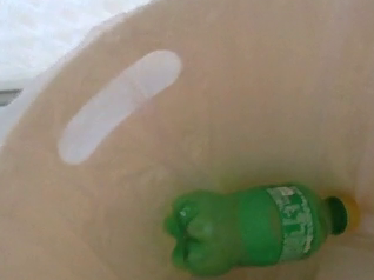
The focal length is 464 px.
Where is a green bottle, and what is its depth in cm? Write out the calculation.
Location: (255, 230)
Edges: (250, 187), (265, 266)
Apparent size = √((265 − 250)² + (266 − 187)²) = 80 px
True size ≈ 5.9 cm
Depth = focal length × true size / apparent size = 464 × 5.9 / 80 = 34.2 cm
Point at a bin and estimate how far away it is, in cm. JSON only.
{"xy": [100, 266], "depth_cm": 29.3}
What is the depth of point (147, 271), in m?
0.335
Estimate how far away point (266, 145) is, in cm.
33.1
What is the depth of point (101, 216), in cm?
28.6
